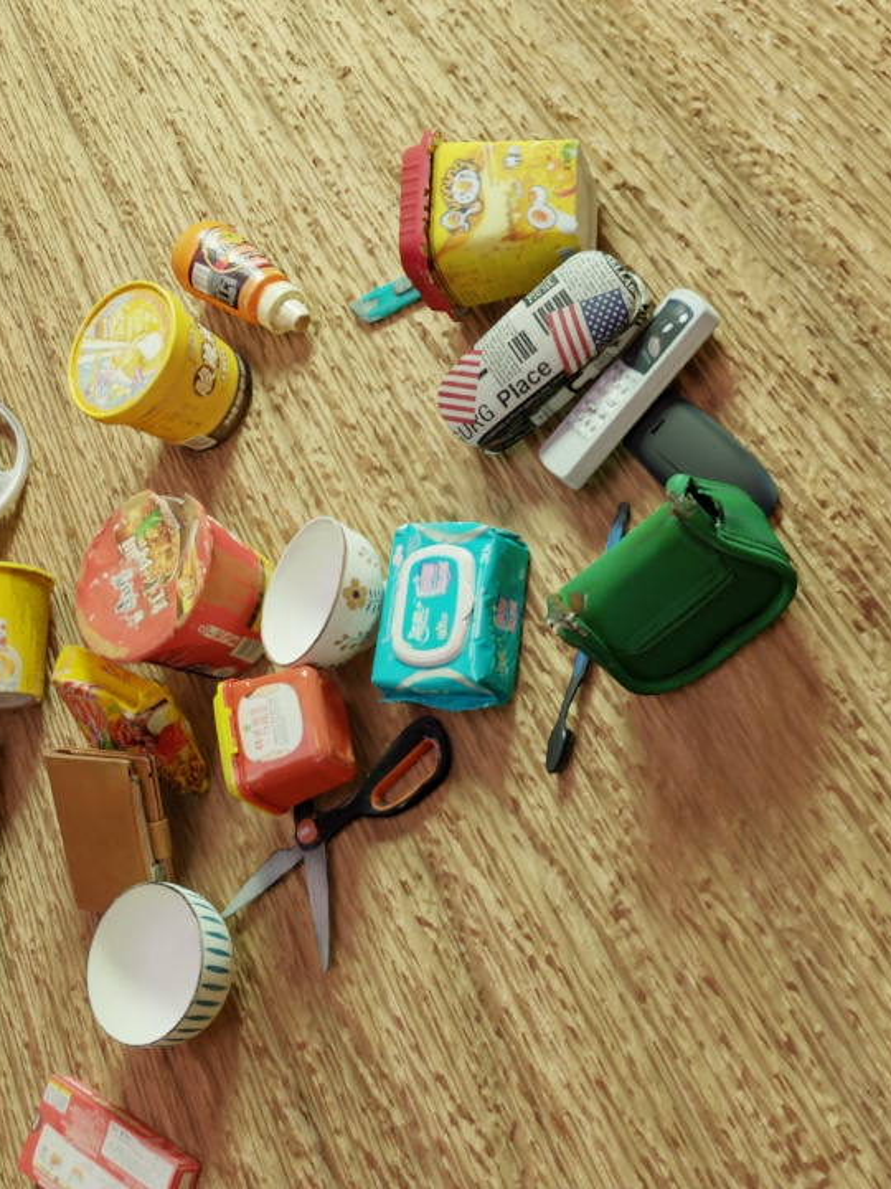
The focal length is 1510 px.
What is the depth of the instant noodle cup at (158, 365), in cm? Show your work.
Edge pixels: (71, 343), (250, 398)
True span across the view: about 15.4 cm
Span in pixels = sqrt((250 - 71)^2 + (398 - 343)^2) = 187 px
Distance = focal length * true span / span in pixels = 1510 * 15.4 / 187 = 124.4 cm
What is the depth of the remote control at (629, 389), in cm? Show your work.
Edge pixels: (703, 297), (554, 475)
True span across the view: about 15.6 cm
Span in pixels = sqrt((703 - 554)^2 + (475 - 297)^2) = 232 px
Distance = focal length * true span / span in pixels = 1510 * 15.6 / 232 = 101.5 cm
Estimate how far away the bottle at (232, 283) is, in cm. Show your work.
Edge pixels: (182, 232), (302, 331)
True span across the view: about 13.0 cm
Span in pixels = sqrt((302 - 182)^2 + (331 - 232)^2) = 156 px
Distance = focal length * true span / span in pixels = 1510 * 13.0 / 156 = 125.8 cm
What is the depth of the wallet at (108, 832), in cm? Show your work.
Edge pixels: (65, 748), (100, 915)
True span across the view: about 13.0 cm
Span in pixels = sqrt((100 - 65)^2 + (915 - 748)^2) = 171 px
Distance = focal length * true span / span in pixels = 1510 * 13.0 / 171 = 114.8 cm
